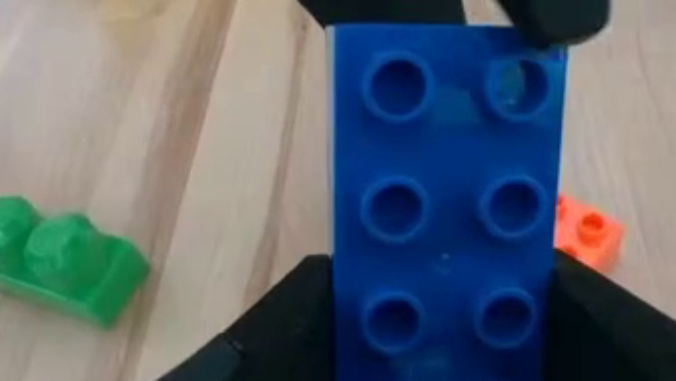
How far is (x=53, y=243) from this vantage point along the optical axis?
236 mm

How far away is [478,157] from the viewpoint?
86 mm

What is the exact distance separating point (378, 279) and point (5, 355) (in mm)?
220

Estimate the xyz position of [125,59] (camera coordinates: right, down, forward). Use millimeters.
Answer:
(-118, -73, 361)

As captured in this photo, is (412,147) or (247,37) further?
(247,37)

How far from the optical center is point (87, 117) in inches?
13.22

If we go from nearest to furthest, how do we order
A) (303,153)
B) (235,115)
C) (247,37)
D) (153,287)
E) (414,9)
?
(414,9), (153,287), (303,153), (235,115), (247,37)

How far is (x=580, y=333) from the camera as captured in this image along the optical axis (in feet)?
0.261

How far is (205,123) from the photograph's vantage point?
31.4cm

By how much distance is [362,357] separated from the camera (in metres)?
0.090

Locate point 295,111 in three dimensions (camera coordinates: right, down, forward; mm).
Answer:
(-20, -37, 305)

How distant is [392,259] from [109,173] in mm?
247

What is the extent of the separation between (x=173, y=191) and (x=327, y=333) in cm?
21.3

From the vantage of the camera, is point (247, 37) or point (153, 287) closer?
point (153, 287)

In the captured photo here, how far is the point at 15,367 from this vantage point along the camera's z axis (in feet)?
0.820

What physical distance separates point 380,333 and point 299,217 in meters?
0.179

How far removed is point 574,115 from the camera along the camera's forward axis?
0.884 ft

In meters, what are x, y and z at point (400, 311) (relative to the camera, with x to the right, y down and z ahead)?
(0.009, 0.017, 0.089)

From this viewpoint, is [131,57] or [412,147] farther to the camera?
[131,57]

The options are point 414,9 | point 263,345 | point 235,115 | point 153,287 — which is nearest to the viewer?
point 263,345

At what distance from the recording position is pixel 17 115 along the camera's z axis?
0.349m

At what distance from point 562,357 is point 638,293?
15.1 centimetres

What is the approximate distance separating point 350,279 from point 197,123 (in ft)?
0.793
